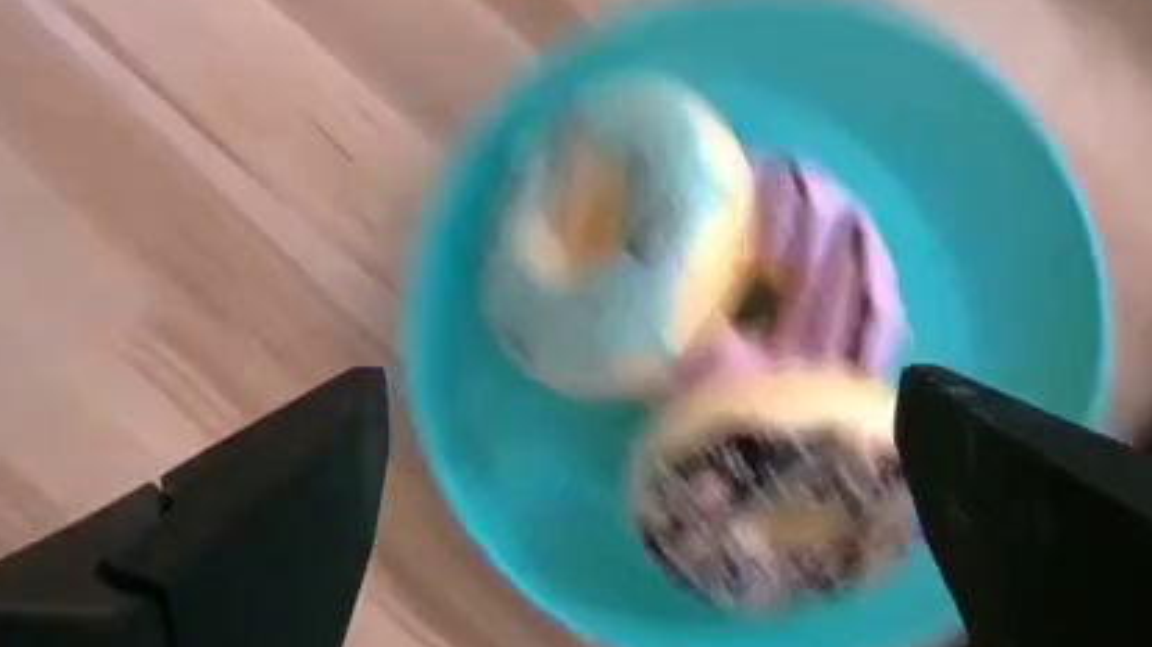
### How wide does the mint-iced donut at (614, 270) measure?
2.6 inches.

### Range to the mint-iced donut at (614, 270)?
8.8 inches.

